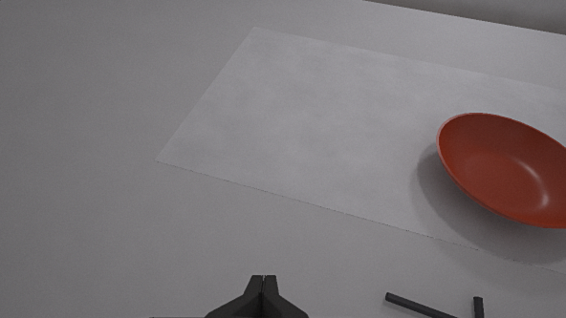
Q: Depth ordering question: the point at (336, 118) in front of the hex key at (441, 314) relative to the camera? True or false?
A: False
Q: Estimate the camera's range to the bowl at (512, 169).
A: Maybe 37.8 cm.
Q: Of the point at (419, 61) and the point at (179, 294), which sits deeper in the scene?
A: The point at (419, 61) is further.
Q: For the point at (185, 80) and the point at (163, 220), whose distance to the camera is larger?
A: The point at (185, 80) sits farther back.
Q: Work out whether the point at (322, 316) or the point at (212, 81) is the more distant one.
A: The point at (212, 81) is the more distant one.
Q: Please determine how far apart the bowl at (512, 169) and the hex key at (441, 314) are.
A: 21.9 cm or so.
